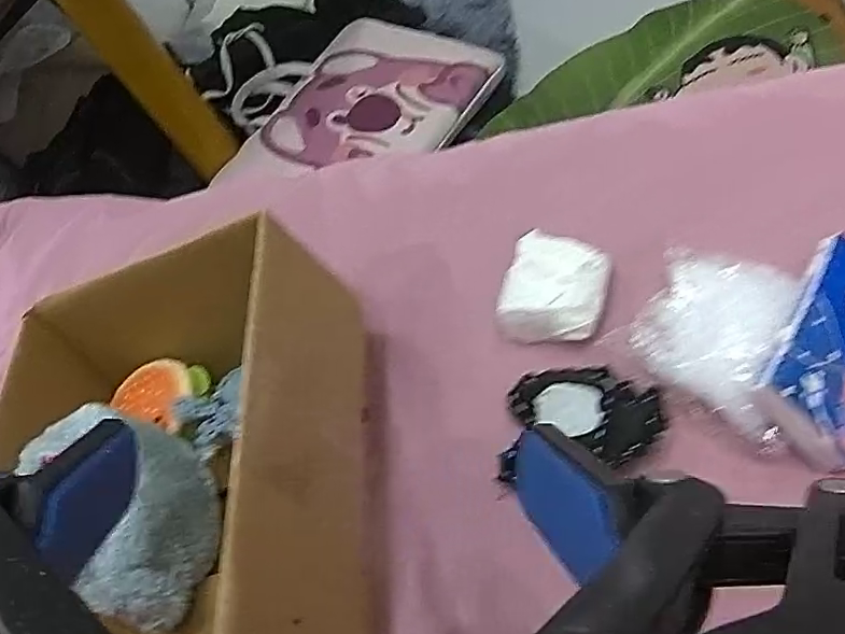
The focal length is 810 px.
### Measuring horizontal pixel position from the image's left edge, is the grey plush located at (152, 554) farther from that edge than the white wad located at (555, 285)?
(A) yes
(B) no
B

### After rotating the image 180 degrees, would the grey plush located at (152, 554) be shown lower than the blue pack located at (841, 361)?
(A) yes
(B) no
B

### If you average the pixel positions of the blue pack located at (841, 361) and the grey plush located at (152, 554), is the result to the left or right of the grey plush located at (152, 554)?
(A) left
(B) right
B

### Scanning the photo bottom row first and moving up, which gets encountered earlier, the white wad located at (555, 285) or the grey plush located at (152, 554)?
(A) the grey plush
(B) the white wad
A

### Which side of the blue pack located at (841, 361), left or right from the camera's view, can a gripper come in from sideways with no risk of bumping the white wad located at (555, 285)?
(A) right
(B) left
A

